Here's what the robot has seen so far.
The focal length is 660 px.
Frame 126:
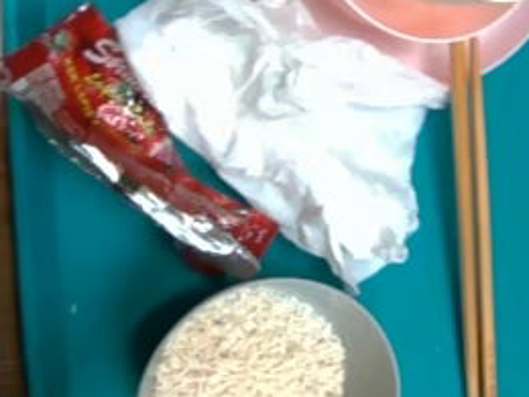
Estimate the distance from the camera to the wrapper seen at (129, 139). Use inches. about 11.5 inches
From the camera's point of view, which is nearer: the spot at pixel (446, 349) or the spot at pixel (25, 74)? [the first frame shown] the spot at pixel (25, 74)
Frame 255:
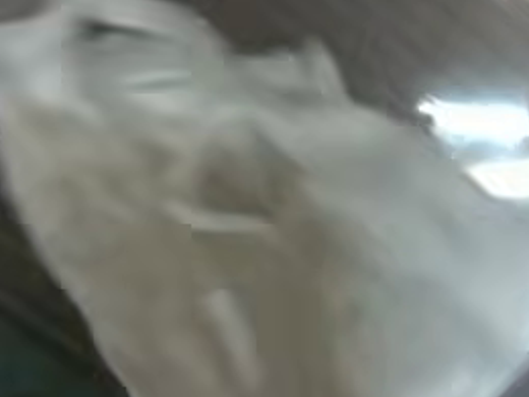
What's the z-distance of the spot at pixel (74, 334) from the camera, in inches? about 8.0 inches
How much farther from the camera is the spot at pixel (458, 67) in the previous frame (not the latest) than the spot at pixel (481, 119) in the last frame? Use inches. 5.0 inches
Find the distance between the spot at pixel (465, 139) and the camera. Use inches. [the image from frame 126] about 12.7 inches
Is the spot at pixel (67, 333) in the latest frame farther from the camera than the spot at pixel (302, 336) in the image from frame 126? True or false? false
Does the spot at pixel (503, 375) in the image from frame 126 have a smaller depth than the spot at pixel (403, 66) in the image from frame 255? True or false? false
